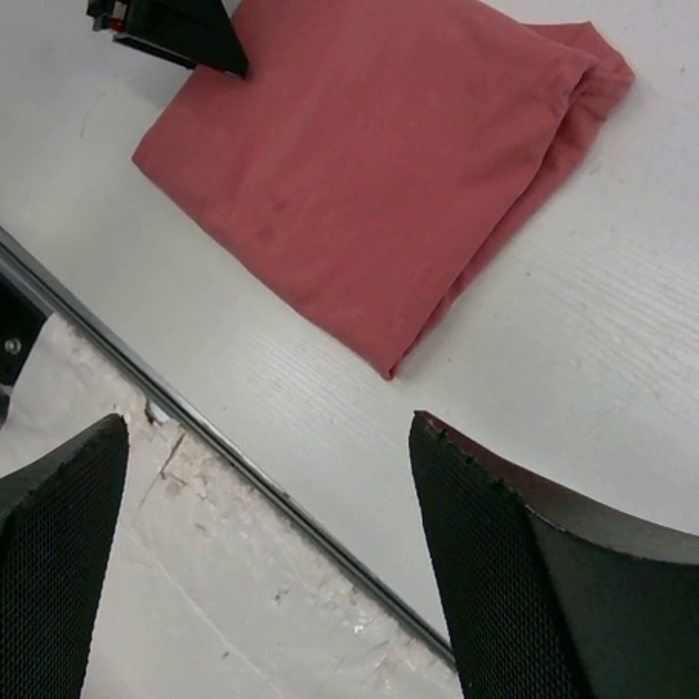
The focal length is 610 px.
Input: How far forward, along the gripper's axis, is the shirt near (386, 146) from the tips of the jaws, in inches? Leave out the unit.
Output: 9.7
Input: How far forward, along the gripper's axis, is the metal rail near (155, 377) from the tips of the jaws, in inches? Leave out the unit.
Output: 7.4
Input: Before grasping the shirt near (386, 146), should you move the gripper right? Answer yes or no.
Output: yes
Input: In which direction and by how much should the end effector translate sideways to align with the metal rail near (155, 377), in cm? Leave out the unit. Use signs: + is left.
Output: 8.9
